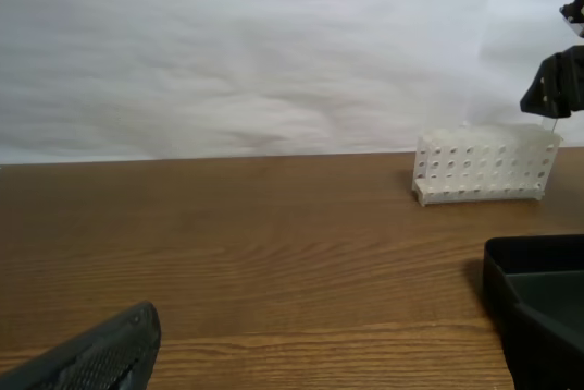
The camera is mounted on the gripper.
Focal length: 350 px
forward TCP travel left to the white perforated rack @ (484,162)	14 inches
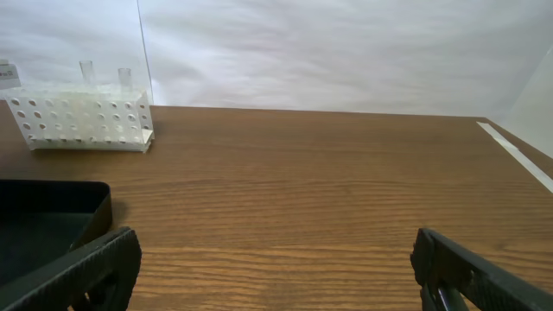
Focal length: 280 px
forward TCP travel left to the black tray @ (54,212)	6 inches
